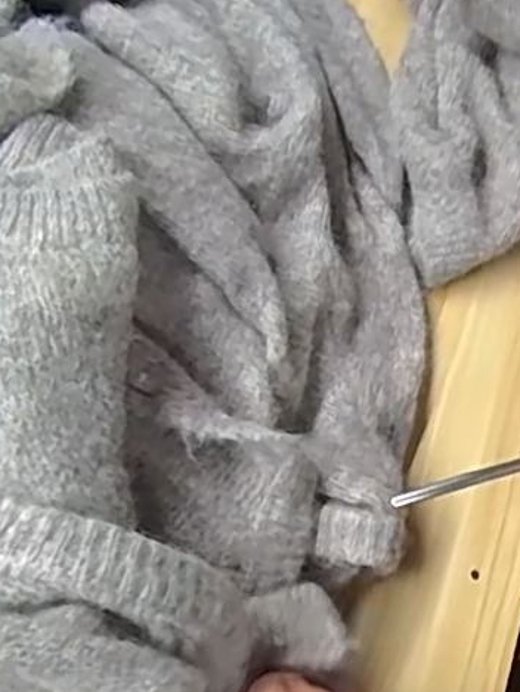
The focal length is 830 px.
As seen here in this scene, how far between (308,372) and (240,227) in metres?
0.105

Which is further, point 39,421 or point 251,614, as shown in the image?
point 251,614

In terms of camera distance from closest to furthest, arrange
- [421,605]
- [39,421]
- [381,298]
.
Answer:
[39,421]
[421,605]
[381,298]

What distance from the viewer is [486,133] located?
0.624 metres

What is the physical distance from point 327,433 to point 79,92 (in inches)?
10.53

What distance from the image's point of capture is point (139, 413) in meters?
0.494

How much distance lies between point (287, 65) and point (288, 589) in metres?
0.376

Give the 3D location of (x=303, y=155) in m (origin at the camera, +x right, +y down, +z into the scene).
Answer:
(0.032, -0.135, 0.583)

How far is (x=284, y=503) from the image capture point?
505 millimetres

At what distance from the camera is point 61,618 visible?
1.322 ft

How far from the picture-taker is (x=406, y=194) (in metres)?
0.634

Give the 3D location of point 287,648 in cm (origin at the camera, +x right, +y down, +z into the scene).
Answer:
(1.8, 17.9, 50.4)

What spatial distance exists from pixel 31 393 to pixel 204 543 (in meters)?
0.137

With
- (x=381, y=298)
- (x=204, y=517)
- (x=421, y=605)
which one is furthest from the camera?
(x=381, y=298)

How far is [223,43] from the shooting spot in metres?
0.654

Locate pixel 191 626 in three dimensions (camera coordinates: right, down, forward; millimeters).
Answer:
(-33, 141, 435)

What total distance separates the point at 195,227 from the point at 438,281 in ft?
0.638

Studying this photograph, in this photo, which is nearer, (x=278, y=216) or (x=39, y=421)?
(x=39, y=421)

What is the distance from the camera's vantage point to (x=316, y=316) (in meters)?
0.564

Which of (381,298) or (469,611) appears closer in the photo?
(469,611)

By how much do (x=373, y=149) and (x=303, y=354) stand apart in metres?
0.191

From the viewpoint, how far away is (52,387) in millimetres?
441

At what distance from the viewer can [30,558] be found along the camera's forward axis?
414mm
